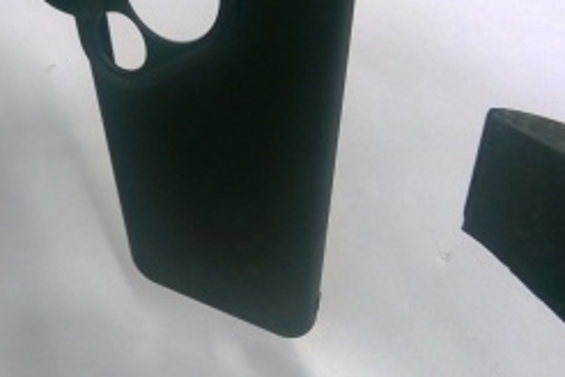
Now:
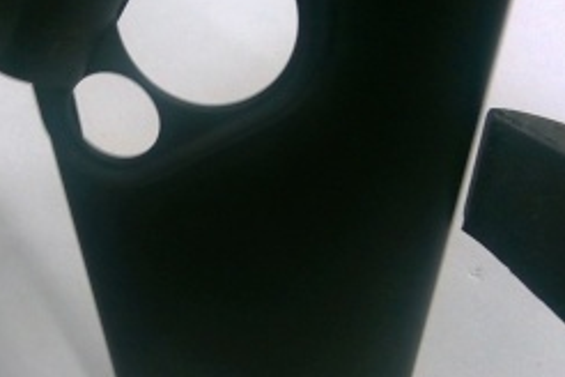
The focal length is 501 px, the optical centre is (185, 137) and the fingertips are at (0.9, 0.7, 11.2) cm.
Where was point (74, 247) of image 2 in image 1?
[104, 145]
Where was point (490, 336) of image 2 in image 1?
[440, 309]
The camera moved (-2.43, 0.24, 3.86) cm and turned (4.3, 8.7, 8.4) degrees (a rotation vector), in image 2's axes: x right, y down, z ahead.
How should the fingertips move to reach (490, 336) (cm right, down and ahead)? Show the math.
In image 1: (440, 309)
Lens distortion: small
Corrected for the turn = (440, 309) rotated by (-4.3, -8.7, -8.4) degrees = (379, 307)
Parallax in x = 379 − 490 = -111 px
Pixels from centre = 379 − 185 = 194 px
Depth = (focal length × move right − pixels from centre × move ahead) / parallax = (501 × (-2.43) − 194 × 3.86) / (-111) = (-1217.43 − 748.84) / (-111) = -1966.27 / (-111) = 17.7 cm
Right of the camera = (x − centre x) × depth / focal length = (490 − 185) × 17.7 / 501 = 10.8 cm
Down from the camera = (y − centre y) × depth / focal length = (336 − 137) × 17.7 / 501 = 7.0 cm
From the fingertips = (right, down, depth) − fingertips = (10.8, 7.0, 17.7) − (0.9, 0.7, 11.2) = (9.9, 6.3, 6.5) cm
Between the fingers? no
